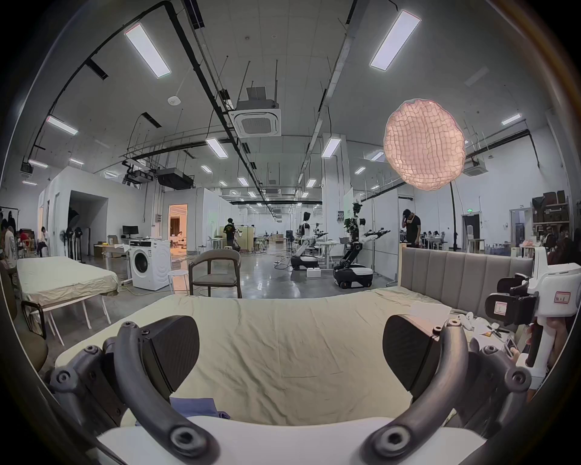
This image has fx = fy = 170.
Looking at point (318,202) and point (337,87), the camera sits closer to point (337,87).
From the viewpoint of this photo, point (354,275) is 9.1 feet away.
The camera's distance to point (182,243) is greater than its distance to point (225,92) by 10.7 feet.
Comparing point (424,158) with point (341,123), the nearer to the camera is point (424,158).
Straight-line distance, point (318,202) to point (337,87): 17.3 feet.
Measured point to point, point (424,158) and point (354,275) are 7.1 feet apart.
